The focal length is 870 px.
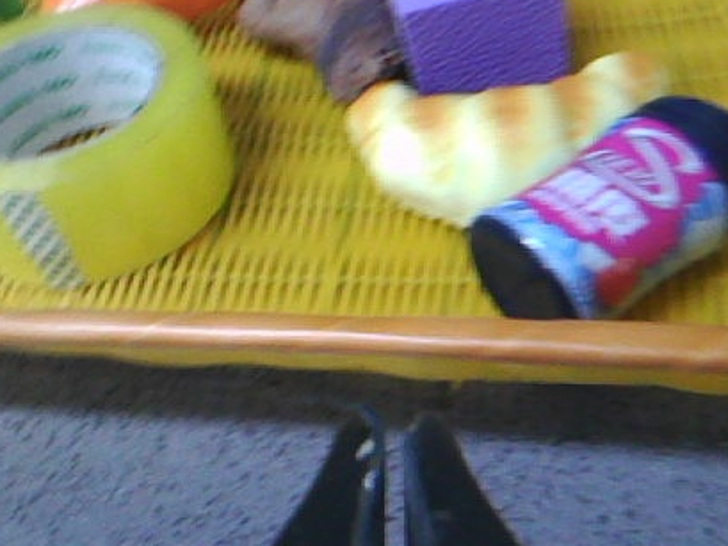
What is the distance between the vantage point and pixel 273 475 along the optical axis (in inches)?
10.54

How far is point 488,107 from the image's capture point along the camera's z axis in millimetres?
286

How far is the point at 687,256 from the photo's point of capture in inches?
9.81

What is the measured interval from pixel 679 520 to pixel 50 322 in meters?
0.175

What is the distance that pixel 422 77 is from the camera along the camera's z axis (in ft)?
1.070

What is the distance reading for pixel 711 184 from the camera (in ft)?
0.803

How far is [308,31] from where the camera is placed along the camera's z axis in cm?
36.0

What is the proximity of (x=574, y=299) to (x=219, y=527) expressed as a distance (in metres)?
0.123

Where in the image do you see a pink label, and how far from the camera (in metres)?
(616, 208), 0.238 metres

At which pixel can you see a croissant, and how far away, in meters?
(492, 128), 0.281 meters

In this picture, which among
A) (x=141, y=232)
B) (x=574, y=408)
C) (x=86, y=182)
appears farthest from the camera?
(x=141, y=232)

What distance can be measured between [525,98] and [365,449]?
8.11 inches

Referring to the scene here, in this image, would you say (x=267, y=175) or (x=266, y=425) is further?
(x=267, y=175)

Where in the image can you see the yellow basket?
(342, 342)

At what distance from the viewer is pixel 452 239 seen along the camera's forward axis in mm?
305

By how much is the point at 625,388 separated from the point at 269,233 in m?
0.138

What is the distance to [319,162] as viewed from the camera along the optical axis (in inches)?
13.57

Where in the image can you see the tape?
(75, 137)

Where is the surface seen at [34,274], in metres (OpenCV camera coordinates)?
(-0.118, 0.000, 0.316)

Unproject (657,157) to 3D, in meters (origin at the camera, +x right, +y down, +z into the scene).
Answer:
(0.083, -0.033, 0.245)

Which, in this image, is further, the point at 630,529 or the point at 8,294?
the point at 8,294
